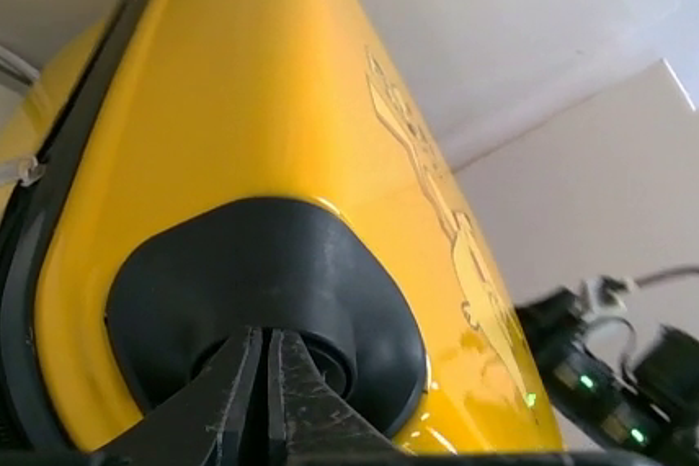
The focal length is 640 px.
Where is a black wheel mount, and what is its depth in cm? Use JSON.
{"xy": [320, 278], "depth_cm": 16.8}
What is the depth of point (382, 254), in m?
0.20
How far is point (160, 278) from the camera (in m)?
0.17
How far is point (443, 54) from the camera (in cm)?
68.2
